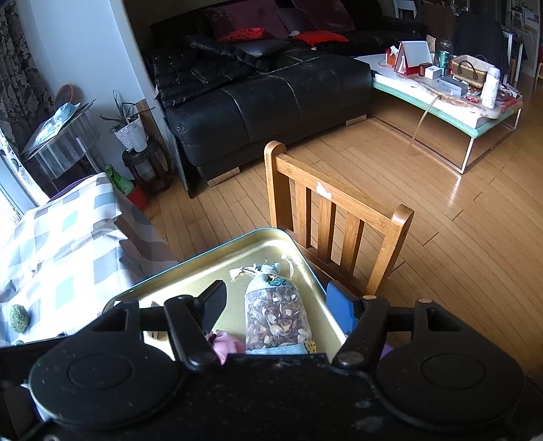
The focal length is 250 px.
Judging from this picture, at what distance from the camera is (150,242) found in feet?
1.781

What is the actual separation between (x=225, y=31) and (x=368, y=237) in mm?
1821

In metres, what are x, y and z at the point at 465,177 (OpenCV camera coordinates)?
(0.815, -0.200, 0.871)

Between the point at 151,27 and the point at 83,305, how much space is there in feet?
6.811

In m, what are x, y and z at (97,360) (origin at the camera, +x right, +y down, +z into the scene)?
(-0.046, 0.034, 0.045)

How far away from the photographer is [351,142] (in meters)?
1.123

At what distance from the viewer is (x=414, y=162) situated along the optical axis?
97.4 cm

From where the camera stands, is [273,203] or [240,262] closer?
[240,262]

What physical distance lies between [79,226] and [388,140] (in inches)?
49.29

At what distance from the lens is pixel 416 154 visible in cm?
100.6

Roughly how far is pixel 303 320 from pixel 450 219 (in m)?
0.787

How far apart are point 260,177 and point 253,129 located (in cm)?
21.1

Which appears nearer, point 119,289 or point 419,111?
point 119,289

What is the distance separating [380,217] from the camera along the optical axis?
0.845 ft

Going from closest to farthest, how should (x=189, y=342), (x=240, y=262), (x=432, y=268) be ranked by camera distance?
(x=189, y=342), (x=240, y=262), (x=432, y=268)

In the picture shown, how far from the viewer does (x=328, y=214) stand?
0.335 metres

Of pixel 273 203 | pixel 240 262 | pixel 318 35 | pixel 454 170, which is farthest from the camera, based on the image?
pixel 318 35

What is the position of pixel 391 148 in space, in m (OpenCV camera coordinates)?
(0.523, -0.350, 1.058)

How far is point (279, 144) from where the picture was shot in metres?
0.349

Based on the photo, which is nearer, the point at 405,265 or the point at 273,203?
the point at 273,203

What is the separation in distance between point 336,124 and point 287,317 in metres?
1.133

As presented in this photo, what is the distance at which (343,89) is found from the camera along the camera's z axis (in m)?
1.014

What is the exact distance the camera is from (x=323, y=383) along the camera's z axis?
48 mm
